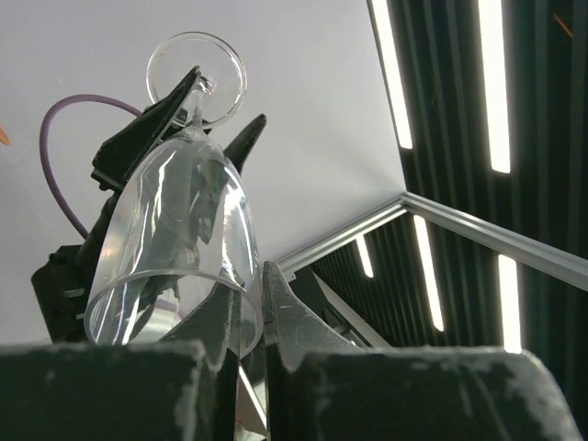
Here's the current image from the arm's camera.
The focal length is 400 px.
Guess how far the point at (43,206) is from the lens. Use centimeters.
Approx. 64 cm
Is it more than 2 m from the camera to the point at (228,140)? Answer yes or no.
No
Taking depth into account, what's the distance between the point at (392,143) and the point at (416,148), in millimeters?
Approx. 1884 mm
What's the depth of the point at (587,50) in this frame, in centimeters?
Approx. 151 cm
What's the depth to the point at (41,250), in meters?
Approx. 0.66 m
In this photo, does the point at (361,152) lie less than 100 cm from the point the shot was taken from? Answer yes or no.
Yes
